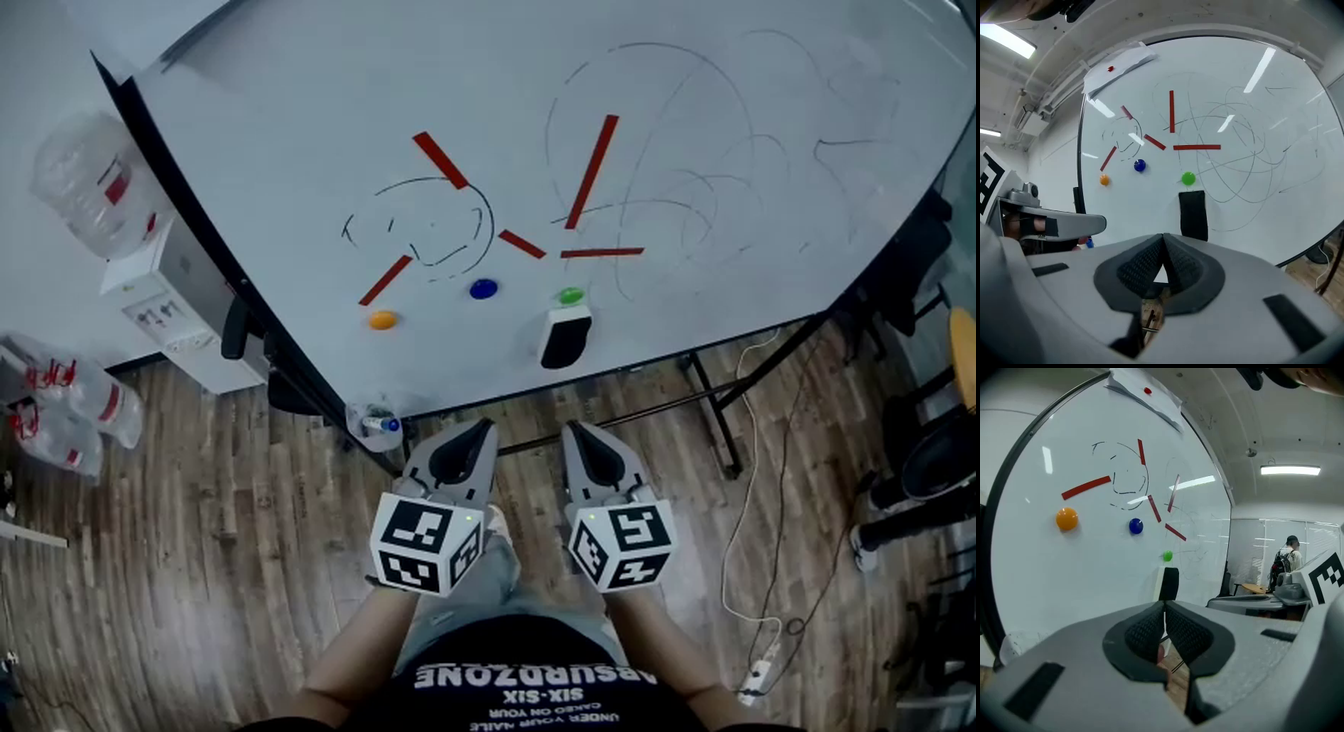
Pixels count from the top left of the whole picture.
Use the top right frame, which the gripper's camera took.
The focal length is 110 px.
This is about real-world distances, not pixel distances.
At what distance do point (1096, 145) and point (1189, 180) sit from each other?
0.289 m

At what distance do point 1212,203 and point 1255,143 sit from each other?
17.7 centimetres

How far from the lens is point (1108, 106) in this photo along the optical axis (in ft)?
0.928

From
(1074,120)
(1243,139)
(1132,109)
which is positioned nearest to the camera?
(1243,139)

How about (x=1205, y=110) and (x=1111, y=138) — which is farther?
(x=1111, y=138)

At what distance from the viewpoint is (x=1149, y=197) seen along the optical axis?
0.821 ft

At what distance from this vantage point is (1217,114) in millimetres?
213

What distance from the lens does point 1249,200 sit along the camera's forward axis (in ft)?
0.651

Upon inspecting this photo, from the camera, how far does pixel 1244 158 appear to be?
0.201m

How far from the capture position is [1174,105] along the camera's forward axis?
0.236m

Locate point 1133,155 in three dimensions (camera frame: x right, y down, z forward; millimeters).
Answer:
(-71, -67, 260)

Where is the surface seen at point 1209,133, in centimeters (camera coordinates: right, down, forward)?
(10.9, -11.1, 21.9)

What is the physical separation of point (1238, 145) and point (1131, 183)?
0.877 feet

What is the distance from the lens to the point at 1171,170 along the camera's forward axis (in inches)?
9.39

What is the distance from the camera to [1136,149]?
258 mm

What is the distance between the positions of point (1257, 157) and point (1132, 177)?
0.303 m

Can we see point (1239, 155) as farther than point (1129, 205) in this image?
No
